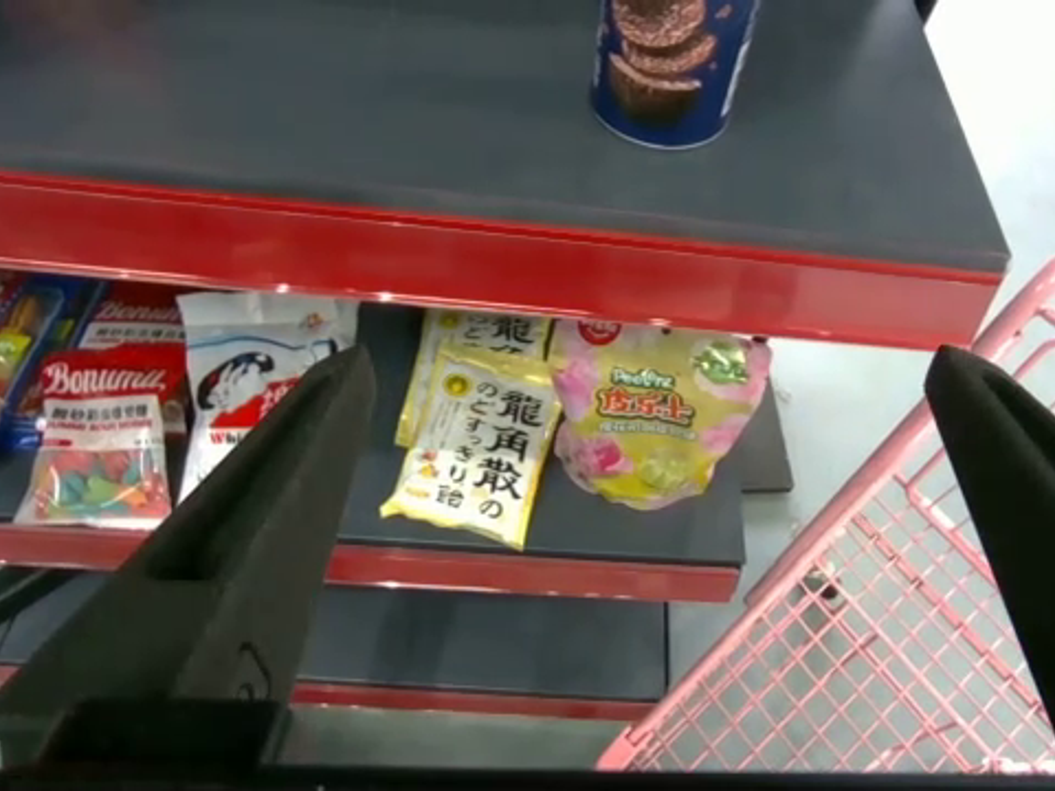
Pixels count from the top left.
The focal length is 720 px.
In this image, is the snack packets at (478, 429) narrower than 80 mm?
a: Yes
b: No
b

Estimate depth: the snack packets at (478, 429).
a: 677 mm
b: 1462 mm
a

